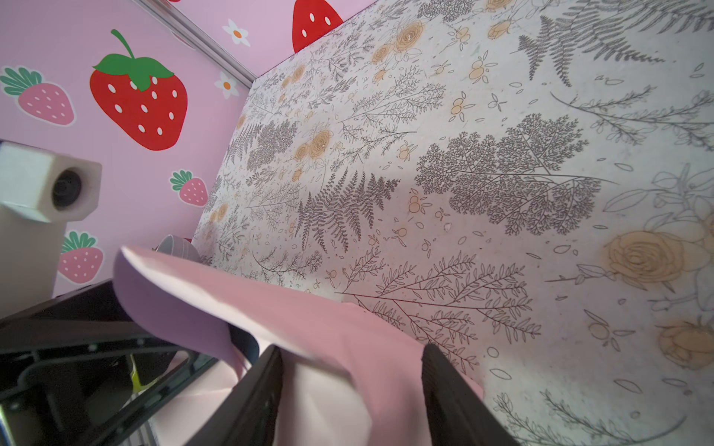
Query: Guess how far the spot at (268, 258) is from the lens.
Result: 0.357 m
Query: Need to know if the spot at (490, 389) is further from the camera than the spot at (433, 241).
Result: no
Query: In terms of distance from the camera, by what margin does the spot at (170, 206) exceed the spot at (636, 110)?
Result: 0.444 m
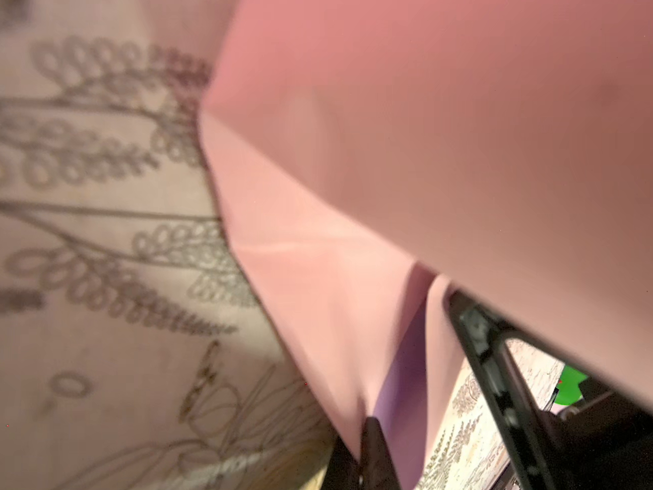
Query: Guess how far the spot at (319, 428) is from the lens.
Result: 0.087 m
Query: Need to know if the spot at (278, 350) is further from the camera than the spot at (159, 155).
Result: yes
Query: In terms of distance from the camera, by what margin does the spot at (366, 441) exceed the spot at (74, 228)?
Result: 0.042 m
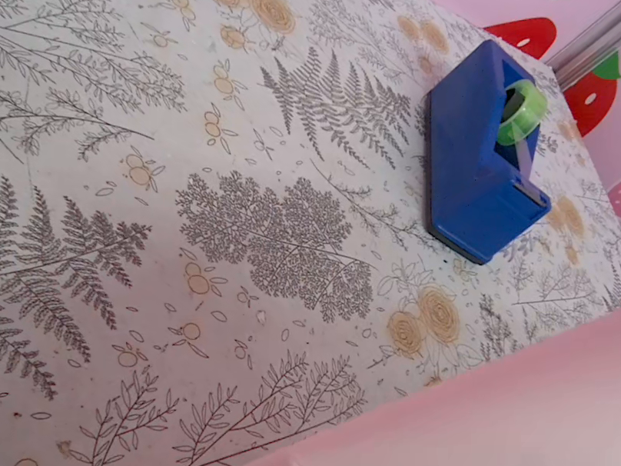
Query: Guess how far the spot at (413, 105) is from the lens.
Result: 0.467 m
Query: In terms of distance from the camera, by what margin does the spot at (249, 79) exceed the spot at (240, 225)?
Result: 0.062 m
